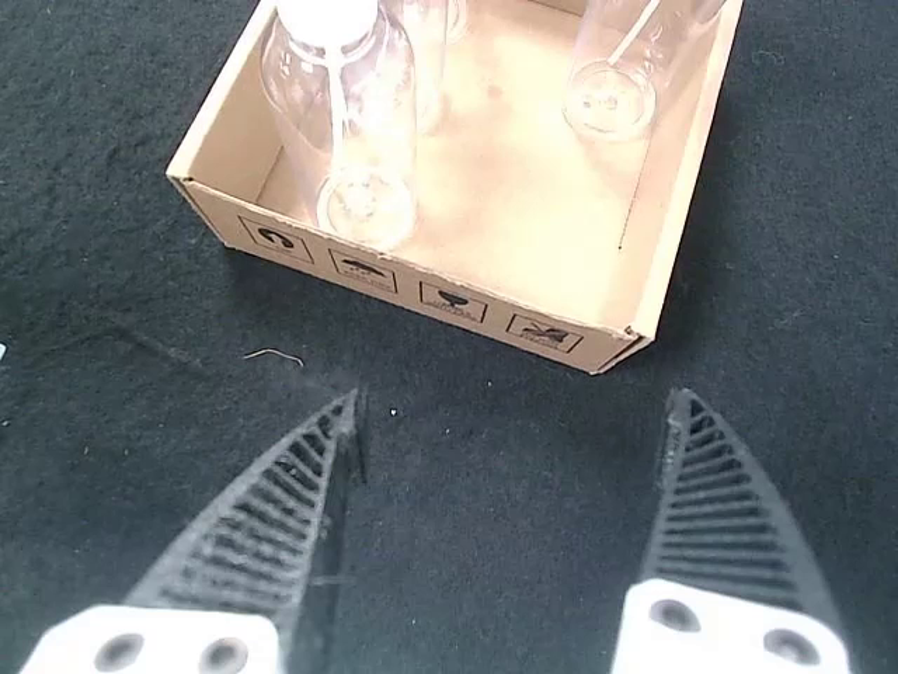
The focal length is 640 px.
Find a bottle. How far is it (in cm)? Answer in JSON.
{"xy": [338, 62], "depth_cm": 16.5}
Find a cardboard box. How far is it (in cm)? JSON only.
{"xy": [540, 249], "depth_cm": 25.1}
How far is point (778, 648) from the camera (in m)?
0.072
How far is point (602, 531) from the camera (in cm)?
22.2
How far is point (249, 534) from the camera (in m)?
0.092
